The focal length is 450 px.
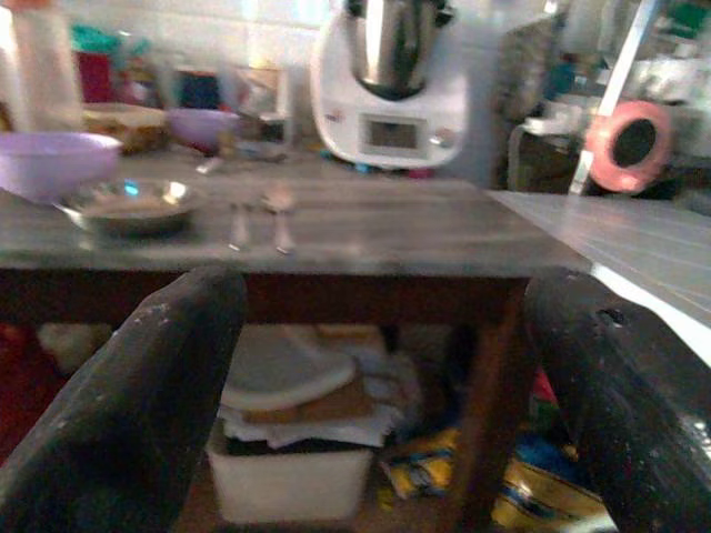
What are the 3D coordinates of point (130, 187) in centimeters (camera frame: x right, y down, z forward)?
(-25.1, -8.9, 49.9)

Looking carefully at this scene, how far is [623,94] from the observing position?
2.433 ft

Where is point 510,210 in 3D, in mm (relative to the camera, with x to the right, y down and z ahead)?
(219, -82, 649)

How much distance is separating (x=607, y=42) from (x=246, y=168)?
0.65 metres

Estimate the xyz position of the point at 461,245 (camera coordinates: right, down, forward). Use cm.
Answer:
(11.2, -2.3, 48.9)

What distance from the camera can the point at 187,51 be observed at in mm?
902

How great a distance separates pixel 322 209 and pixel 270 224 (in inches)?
3.45

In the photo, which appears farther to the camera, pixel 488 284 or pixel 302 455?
pixel 302 455

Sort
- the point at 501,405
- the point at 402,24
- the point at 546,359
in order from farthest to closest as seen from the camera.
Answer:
the point at 402,24, the point at 501,405, the point at 546,359

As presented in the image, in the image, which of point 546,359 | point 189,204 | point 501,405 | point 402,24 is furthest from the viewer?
point 402,24

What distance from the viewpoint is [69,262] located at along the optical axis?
15.63 inches

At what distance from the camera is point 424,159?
2.587ft

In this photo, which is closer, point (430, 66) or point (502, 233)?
point (502, 233)

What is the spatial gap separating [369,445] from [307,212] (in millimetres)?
505

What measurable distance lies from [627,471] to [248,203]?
52.9 cm

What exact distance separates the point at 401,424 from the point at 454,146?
0.54 meters

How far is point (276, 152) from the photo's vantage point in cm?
83.9

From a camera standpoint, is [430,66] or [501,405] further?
[430,66]

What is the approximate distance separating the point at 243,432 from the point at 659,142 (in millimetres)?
868

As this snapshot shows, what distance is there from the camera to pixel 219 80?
3.025 feet

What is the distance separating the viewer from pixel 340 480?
0.87m

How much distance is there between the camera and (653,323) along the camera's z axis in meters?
0.07

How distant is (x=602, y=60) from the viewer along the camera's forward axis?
2.718 ft
